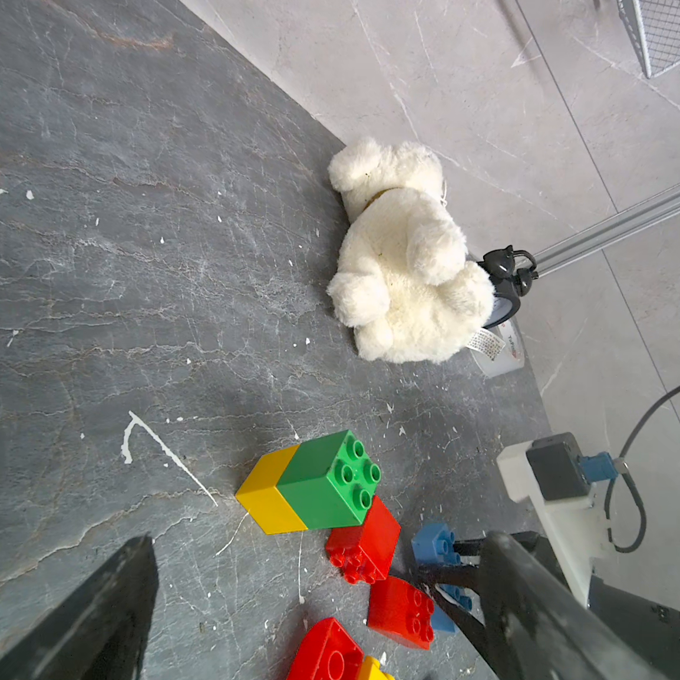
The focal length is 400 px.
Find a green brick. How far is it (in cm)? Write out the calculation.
Pixel: (328, 482)
Edges: (303, 443), (360, 524)
Size in the image = sqrt((360 - 303)^2 + (524 - 443)^2) = 99 px
Physical size: about 5.1 cm
Distance from the camera = focal length * physical size / size in the image = 400 * 5.1 / 99 = 20.6 cm
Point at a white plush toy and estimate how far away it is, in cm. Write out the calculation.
Pixel: (411, 293)
Edges: (348, 146), (440, 361)
Size in the image = sqrt((440 - 348)^2 + (361 - 146)^2) = 234 px
Physical size: about 22.6 cm
Distance from the camera = focal length * physical size / size in the image = 400 * 22.6 / 234 = 38.6 cm
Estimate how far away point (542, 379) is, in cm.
83.2
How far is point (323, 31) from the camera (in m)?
0.442
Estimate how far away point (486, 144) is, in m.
0.598
